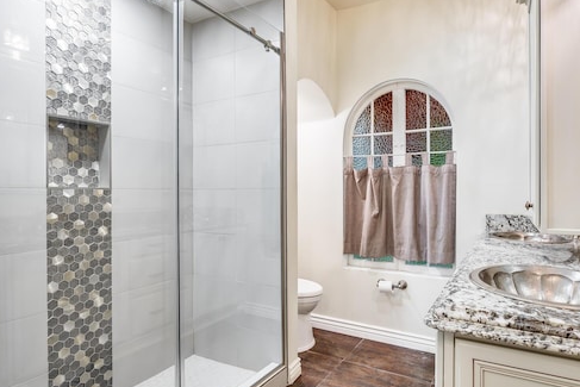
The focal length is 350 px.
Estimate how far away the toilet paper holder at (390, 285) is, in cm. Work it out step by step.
Edges: (376, 285), (407, 286)
Physical size ≈ 24.3 cm
Apparent size = √((407 - 376)² + (286 - 285)²) = 31 px
Depth = focal length × physical size / apparent size = 350 × 24.3 / 31 = 274.4 cm
